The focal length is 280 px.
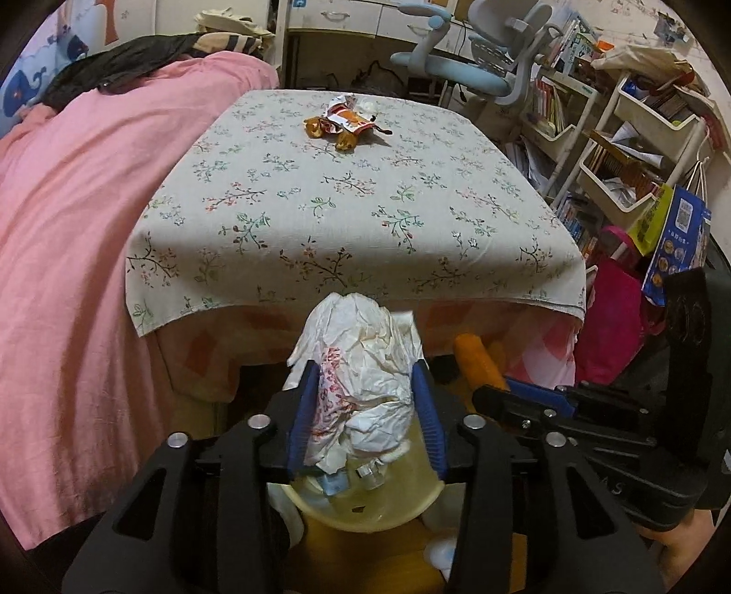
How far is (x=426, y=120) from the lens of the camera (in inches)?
18.11

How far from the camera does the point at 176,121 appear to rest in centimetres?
27.8

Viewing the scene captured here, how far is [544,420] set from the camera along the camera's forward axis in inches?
4.11

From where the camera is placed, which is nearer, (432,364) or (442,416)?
(442,416)

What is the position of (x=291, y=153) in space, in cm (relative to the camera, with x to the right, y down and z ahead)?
(-8.4, -16.8, 29.2)

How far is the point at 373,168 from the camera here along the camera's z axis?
0.974 feet

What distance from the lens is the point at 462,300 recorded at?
297mm

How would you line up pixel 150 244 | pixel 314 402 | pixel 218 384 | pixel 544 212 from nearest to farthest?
1. pixel 314 402
2. pixel 150 244
3. pixel 544 212
4. pixel 218 384

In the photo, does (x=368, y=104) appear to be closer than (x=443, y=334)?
No

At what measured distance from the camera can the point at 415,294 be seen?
278mm

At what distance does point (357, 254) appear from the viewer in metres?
0.227

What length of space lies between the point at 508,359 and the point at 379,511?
12.39 inches

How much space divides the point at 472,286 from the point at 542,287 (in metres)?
0.108

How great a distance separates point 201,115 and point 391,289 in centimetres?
41.1

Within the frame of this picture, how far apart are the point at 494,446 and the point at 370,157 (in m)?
0.327

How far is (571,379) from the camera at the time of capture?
0.362 meters

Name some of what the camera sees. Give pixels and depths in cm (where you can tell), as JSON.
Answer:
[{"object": "pink-covered bed", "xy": [69, 229]}, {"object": "floral-clothed table", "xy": [347, 201], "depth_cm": 24.4}]

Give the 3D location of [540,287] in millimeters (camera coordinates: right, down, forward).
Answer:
(216, -12, 296)
